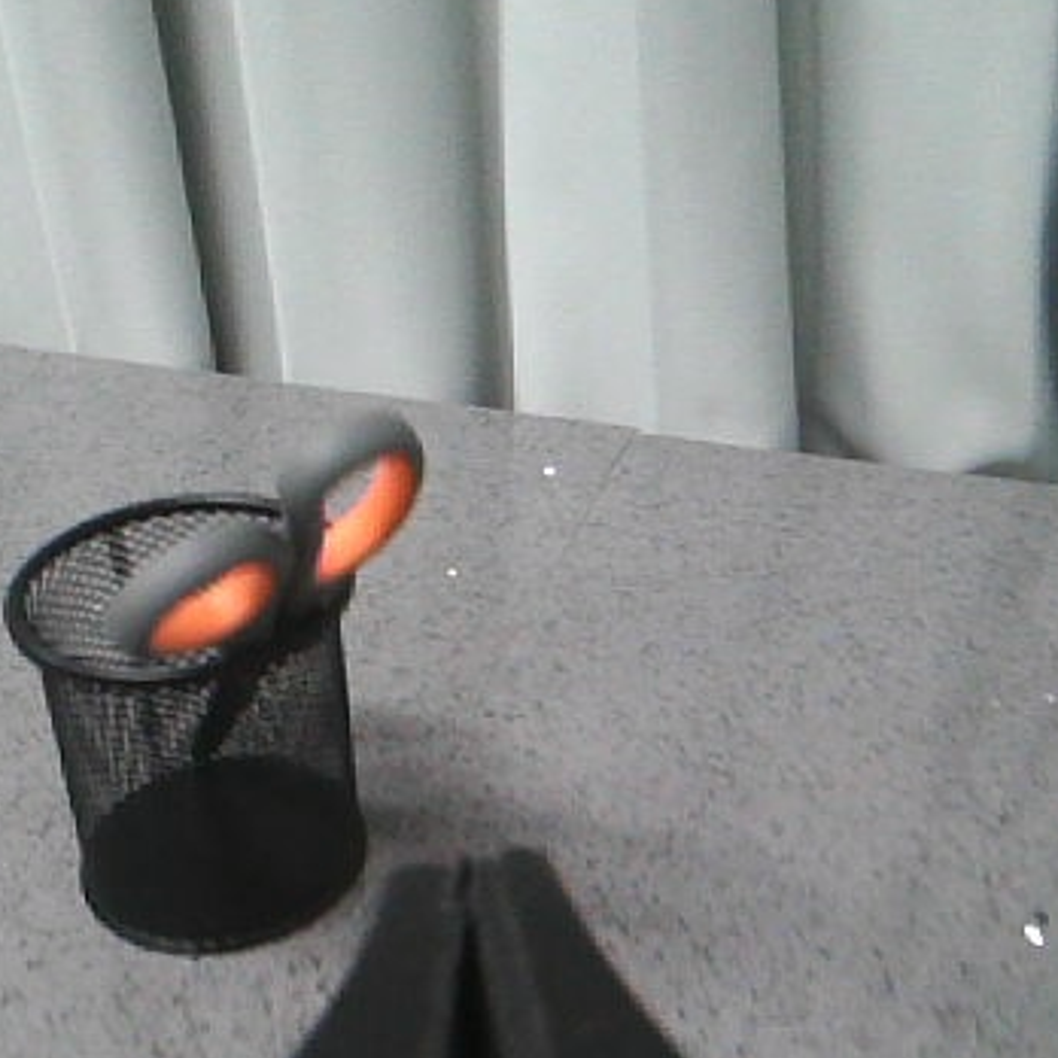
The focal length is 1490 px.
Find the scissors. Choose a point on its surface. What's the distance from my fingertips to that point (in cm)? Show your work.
Where the fingertips would meet: at (485, 968), depth ≈ 11.7 cm
Scissors: at (244, 579), depth ≈ 32.3 cm
Ahead = object depth − fingertip depth = 32.3 − 11.7 = 20.6 cm
Right of the fingertips ≈ -5.1 cm
Down from the fingertips ≈ -2.9 cm
Straight-line distance = √(ahead² + right² + down²) = √(20.6² + (-5.1)² + (-2.9)²) = 21.4 cm
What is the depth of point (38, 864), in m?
0.43
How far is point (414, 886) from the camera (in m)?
0.11
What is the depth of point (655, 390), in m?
0.64
